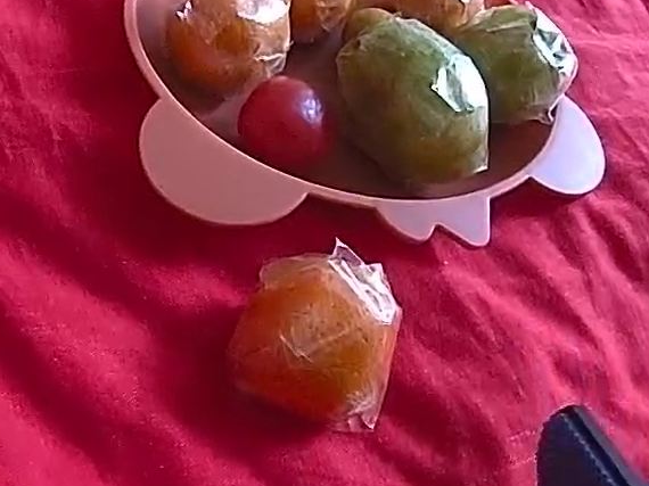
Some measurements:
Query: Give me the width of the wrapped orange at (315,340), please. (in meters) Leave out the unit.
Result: 0.036
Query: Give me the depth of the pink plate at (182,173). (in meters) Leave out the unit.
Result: 0.183
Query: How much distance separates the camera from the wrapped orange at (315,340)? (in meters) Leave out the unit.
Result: 0.157
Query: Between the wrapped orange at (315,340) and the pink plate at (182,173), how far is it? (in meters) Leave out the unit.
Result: 0.058
